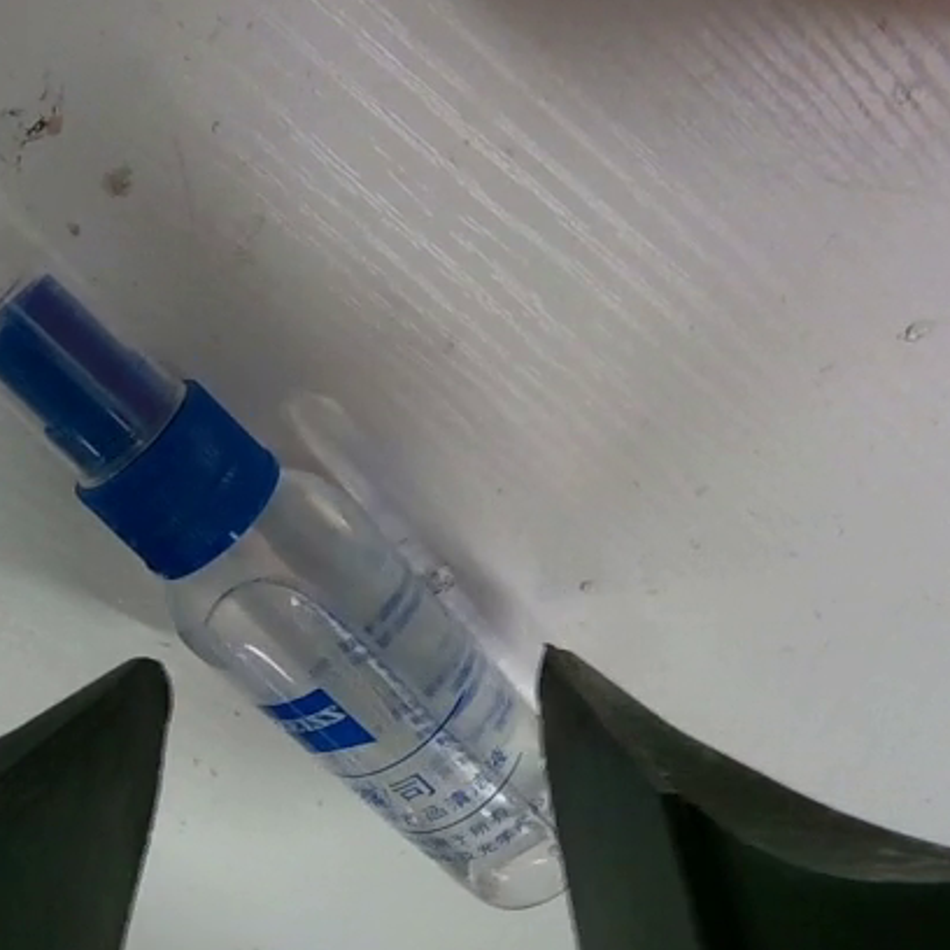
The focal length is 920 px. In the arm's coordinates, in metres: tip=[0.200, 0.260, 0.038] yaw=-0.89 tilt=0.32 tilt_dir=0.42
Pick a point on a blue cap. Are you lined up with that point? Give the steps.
Blue cap: at (175, 476)
Where the gripper would land: (351, 672)
Gap right in the picture ≈ -0.022 m
Gap up in the picture ≈ 0.041 m
Picture right, in the arm's axes = (cos(yaw), sin(yaw)) = (cos(-0.89), sin(-0.89)) = (0.629, -0.777)
Picture up, in the arm's axes = (-sin(yaw), cos(yaw)) = (0.777, 0.629)
Move = gap right × picture right + gap up × picture up = -0.022 × (0.629, -0.777) + 0.041 × (0.777, 0.629) = (0.018, 0.043) m
Goal = tip + move = (0.200, 0.260) + (0.018, 0.043) = (0.218, 0.303) m
Length of the move = √(0.018² + 0.043²) = 0.047 m
Lined up (within 0.02 m)? 0.047 ≥ 0.02, so no
